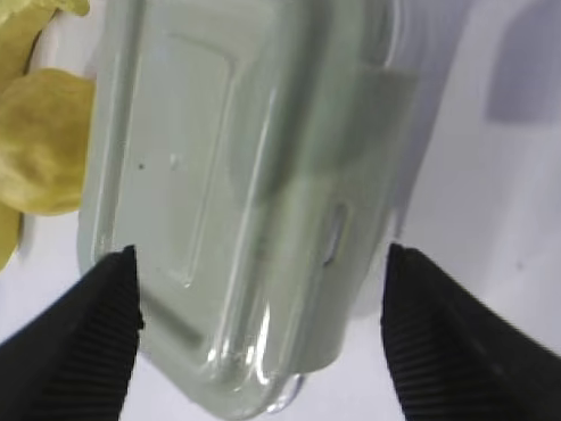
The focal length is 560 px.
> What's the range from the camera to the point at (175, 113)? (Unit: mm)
159 mm or so.
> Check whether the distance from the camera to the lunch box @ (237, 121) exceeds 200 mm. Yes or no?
No
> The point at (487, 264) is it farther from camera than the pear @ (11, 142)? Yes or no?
No
